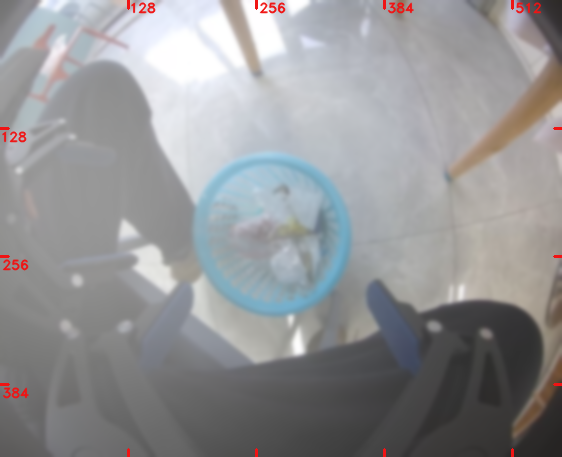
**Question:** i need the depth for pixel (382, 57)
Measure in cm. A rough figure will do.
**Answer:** That's 48cm.

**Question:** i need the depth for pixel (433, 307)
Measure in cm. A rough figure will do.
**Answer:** Depth: 49cm.

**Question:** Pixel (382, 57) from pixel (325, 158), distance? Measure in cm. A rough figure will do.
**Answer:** Best guess: 42cm.

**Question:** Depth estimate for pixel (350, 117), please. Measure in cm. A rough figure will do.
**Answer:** It's 53cm away.

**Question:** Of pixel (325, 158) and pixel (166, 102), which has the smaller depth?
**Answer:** Pixel (325, 158), it seems.

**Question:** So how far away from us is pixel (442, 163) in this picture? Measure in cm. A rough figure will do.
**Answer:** Approximately 47cm.

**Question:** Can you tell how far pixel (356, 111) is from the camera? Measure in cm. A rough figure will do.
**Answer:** I'd say 52cm.

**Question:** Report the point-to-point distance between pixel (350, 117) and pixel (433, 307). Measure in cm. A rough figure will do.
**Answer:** Around 60cm.

